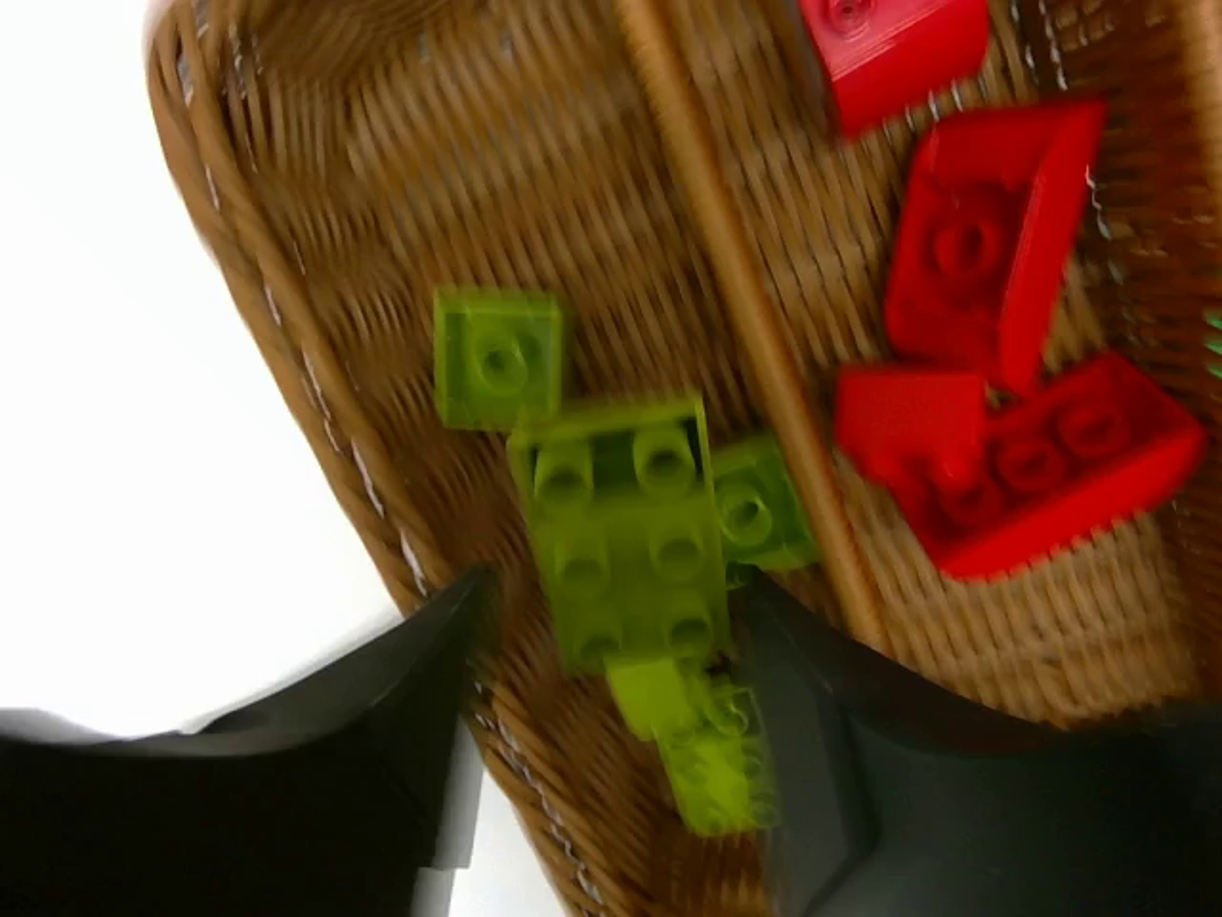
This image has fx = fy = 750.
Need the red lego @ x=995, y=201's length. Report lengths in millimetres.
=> around 56mm
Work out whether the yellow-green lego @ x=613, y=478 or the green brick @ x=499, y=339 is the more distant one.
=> The green brick is more distant.
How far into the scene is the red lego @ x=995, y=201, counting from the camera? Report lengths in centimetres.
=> It's roughly 16.2cm from the lens.
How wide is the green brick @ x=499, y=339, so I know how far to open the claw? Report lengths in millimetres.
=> 33mm
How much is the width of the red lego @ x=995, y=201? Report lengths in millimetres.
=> Something like 37mm.
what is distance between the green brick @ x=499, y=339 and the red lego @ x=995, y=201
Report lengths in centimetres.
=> About 11.9cm, straight-line.
